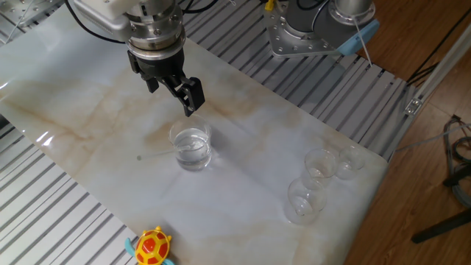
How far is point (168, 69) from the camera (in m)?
0.525
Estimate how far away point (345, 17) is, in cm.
82.5
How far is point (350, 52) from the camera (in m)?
0.892
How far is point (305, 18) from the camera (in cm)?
93.5
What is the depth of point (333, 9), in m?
0.844
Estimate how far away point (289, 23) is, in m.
1.001
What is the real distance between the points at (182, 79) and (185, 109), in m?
0.074
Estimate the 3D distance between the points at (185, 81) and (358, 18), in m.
0.503
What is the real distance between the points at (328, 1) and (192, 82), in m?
0.535
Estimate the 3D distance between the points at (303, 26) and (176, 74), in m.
0.559
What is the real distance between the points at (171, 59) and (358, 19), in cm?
52.7
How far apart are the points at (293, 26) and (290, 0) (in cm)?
7.5
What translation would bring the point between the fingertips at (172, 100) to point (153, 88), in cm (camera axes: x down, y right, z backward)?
-2.3, -3.8, -0.5
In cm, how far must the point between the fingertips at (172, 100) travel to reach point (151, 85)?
4.8
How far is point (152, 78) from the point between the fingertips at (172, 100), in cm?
5.5
